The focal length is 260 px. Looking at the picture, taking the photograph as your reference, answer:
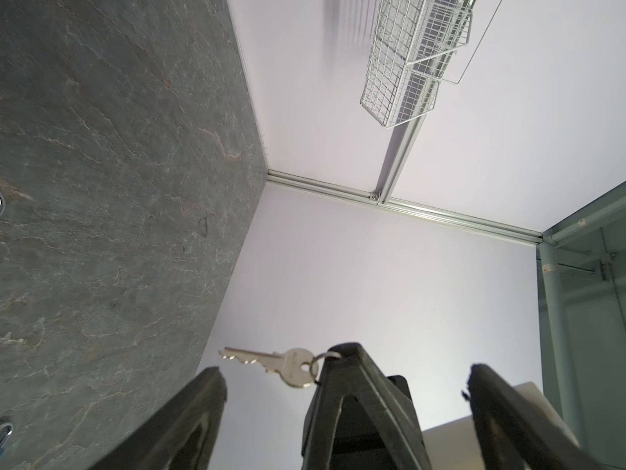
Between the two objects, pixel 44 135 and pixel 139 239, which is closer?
pixel 44 135

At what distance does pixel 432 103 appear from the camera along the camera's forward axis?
523 mm

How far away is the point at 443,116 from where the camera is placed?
55.0cm

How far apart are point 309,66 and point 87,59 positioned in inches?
15.66

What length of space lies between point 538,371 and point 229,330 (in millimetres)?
876

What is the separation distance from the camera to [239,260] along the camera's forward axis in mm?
809

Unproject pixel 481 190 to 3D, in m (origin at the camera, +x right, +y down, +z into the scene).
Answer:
(0.494, -0.121, 0.721)

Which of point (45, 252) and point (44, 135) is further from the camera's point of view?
point (45, 252)

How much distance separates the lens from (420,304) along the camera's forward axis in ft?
2.523

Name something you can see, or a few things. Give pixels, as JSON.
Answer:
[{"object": "key", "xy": [281, 366]}]

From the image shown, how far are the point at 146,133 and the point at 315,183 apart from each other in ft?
1.918

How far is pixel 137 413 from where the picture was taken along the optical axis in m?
0.464

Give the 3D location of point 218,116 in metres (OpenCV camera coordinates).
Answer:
(-0.172, -0.206, 0.509)

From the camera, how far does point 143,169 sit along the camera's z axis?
0.364 meters

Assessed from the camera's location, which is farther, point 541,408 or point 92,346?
point 92,346

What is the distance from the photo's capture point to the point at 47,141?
25.4 cm

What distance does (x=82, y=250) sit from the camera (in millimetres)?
308

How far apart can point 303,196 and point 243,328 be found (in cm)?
42.3
